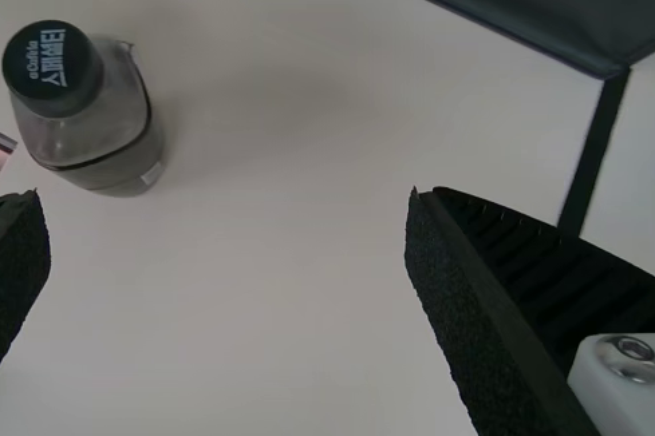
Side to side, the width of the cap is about 0.041 m.
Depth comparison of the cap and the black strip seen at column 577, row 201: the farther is the black strip.
